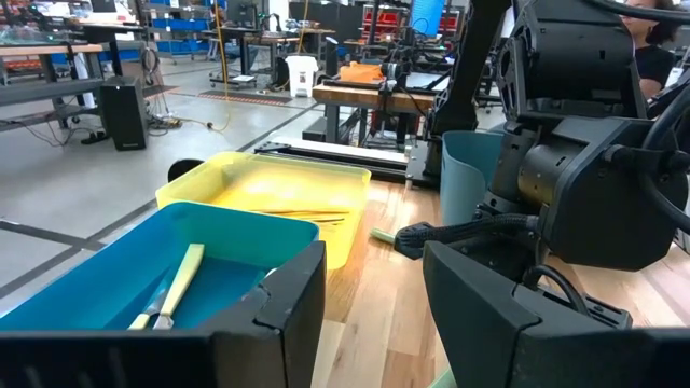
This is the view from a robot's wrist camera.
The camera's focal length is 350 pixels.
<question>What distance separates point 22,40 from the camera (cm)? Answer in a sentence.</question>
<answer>The depth of point 22,40 is 286.9cm.</answer>
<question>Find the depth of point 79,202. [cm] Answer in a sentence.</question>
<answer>In this image, the depth of point 79,202 is roughly 228.5cm.</answer>
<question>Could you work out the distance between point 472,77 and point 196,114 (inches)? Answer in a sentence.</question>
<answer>Point 472,77 and point 196,114 are 179.4in apart.</answer>
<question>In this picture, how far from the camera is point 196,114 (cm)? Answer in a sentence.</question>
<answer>Relative to the camera, point 196,114 sits at a depth of 445.9cm.</answer>
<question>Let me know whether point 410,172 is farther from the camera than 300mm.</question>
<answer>yes</answer>
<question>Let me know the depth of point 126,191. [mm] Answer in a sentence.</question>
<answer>Seen from the camera, point 126,191 lies at a depth of 2472mm.</answer>
